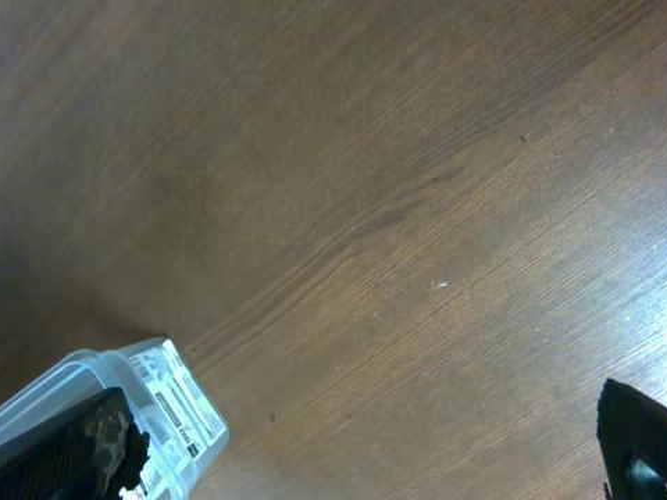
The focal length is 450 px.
what depth is point [637, 153] at 12.2 inches
State how much farther from the camera point [281, 22] is than point [60, 472]. 11.5 inches
Point [267, 203] is less than 30 inches from camera, true? (yes/no) Yes
